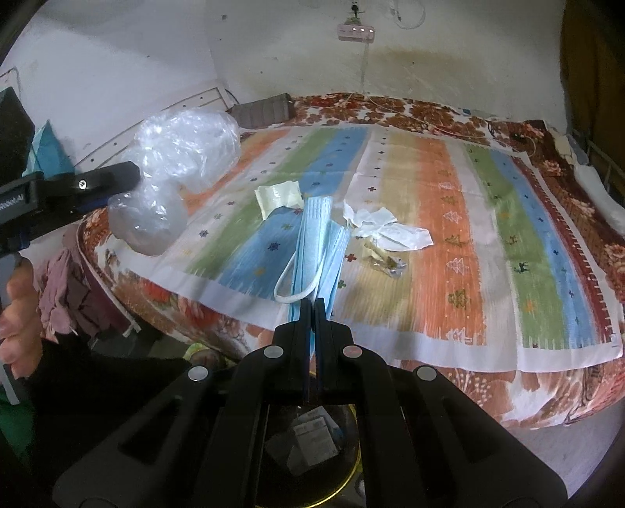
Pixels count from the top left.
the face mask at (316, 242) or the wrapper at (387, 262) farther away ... the wrapper
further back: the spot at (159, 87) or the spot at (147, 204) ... the spot at (159, 87)
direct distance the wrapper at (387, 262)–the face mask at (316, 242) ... 0.259 m
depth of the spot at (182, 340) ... 0.730 m
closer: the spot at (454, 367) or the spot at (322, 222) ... the spot at (322, 222)
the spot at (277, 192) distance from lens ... 0.486 m
